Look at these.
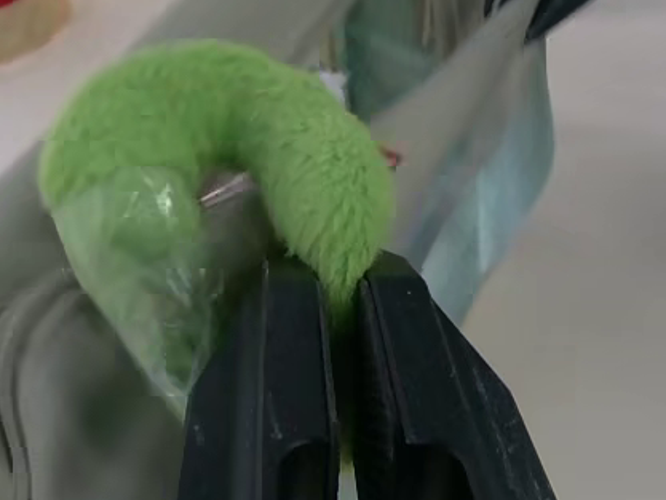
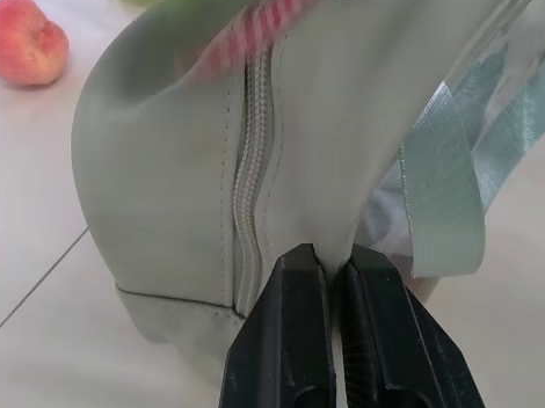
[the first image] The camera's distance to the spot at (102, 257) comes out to 87 millimeters.
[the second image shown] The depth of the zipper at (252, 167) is 107 millimeters.
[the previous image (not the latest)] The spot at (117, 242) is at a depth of 87 millimeters.
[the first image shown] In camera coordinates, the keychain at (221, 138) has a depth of 91 millimeters.
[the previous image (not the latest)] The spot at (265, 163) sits 88 millimeters from the camera.
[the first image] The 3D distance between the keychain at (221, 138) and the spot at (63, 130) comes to 23 millimeters.
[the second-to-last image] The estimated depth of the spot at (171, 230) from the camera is 87 millimeters.
